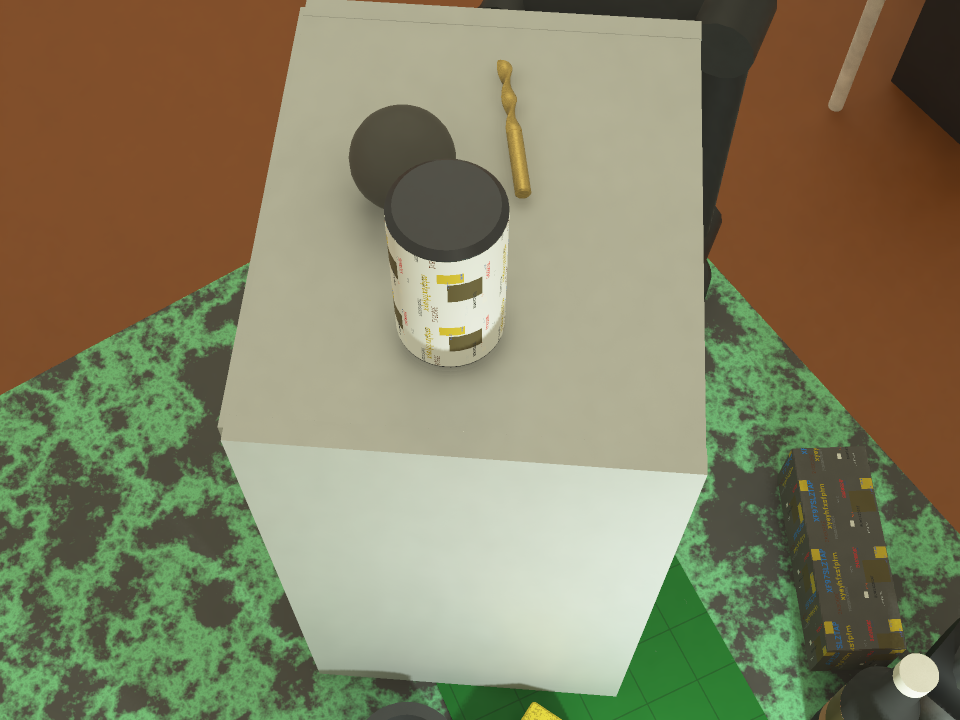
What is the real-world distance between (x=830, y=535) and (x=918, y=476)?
0.913 meters

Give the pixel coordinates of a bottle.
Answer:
[884,692]

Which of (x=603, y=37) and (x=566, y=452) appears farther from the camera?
(x=603, y=37)

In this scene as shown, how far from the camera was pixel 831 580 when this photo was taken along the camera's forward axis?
1144 millimetres

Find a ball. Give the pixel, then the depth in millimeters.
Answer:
(395, 147), 737 millimeters

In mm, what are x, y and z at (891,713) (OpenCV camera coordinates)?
(328, 282, 986)

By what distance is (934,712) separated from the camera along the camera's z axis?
1.066 metres

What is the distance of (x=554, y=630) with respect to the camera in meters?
0.991

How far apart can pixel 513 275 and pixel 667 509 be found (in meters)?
0.172

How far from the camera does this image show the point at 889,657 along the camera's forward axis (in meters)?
1.139

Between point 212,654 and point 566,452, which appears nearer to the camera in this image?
point 566,452

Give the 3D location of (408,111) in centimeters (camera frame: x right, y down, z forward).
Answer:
(-4.3, -15.1, 75.0)

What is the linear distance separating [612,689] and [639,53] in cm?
58.8

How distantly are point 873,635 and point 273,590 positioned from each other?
0.566 meters

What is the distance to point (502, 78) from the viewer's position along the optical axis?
2.753 ft

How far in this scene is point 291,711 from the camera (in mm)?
1154

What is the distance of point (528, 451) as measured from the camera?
71.1 cm

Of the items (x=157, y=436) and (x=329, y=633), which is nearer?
(x=329, y=633)

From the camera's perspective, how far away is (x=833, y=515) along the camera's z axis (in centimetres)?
117.5
